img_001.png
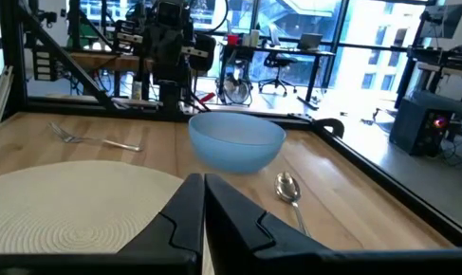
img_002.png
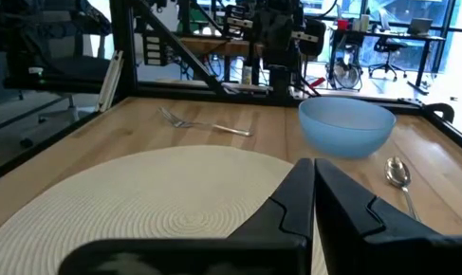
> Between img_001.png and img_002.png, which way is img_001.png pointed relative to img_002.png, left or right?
right
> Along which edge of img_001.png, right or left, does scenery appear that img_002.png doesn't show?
right
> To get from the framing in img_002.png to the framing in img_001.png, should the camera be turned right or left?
right
